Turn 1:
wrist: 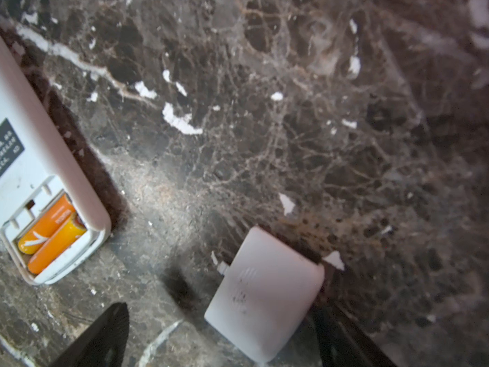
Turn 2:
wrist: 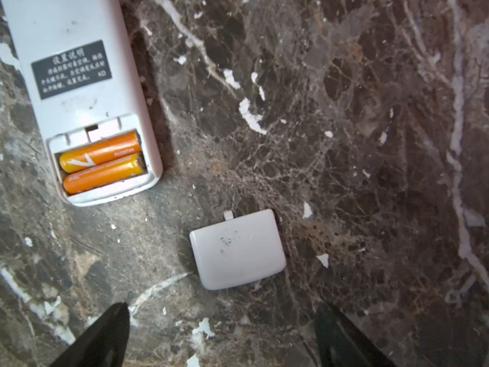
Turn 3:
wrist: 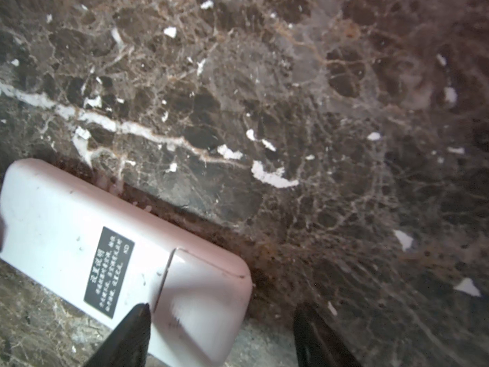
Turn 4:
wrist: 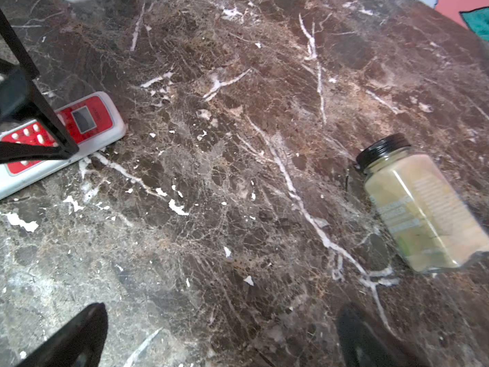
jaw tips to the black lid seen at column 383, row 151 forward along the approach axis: 128 millimeters.
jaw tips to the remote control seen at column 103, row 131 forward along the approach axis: 157 millimeters.
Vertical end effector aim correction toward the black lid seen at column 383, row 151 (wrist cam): Up.
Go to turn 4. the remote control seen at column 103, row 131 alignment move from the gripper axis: 109 millimeters to the left, 31 millimeters up.
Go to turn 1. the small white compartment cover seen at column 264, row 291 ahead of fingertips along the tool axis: 6 millimeters.
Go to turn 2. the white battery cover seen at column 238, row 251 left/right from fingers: 11 millimeters to the right.
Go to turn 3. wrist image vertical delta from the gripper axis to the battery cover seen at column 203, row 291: 8 millimeters up.
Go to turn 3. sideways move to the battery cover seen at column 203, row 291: 6 millimeters to the left.
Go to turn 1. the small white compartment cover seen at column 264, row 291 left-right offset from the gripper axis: 20 millimeters to the right.
